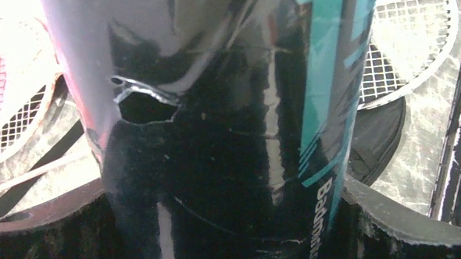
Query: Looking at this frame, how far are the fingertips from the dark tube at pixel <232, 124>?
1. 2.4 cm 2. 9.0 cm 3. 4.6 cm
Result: 2
